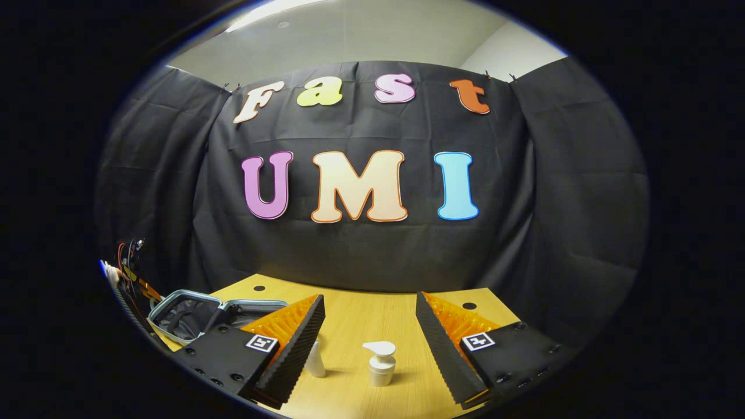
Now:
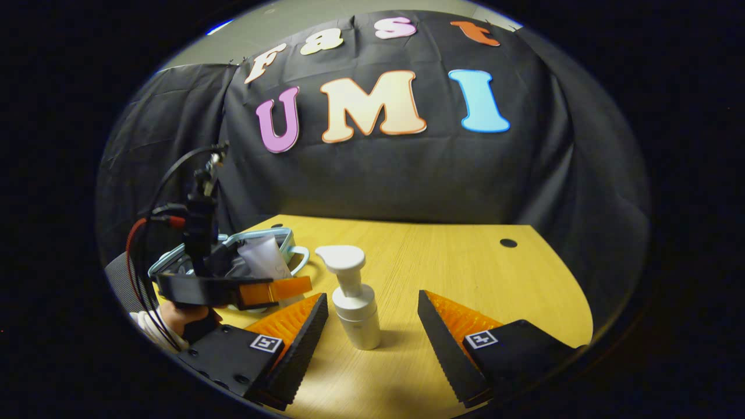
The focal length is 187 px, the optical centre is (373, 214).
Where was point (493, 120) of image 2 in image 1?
[465, 208]
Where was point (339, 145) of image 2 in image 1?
[326, 225]
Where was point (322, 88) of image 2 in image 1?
[315, 159]
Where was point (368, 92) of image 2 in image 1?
[359, 173]
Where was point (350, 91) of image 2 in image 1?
[342, 169]
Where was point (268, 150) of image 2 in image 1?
[252, 213]
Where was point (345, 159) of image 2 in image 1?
[330, 238]
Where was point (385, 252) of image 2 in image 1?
[371, 324]
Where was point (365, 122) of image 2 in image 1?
[353, 207]
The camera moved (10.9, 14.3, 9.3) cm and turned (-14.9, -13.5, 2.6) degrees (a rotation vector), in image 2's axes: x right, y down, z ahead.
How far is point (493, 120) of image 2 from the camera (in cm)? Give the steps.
Match in image 1: (465, 208)
Lens distortion: too large to triangulate
Estimated depth ~ 45.7 cm
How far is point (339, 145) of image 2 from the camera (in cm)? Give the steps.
Match in image 1: (326, 225)
Lens distortion: too large to triangulate
Estimated depth ~ 63.0 cm
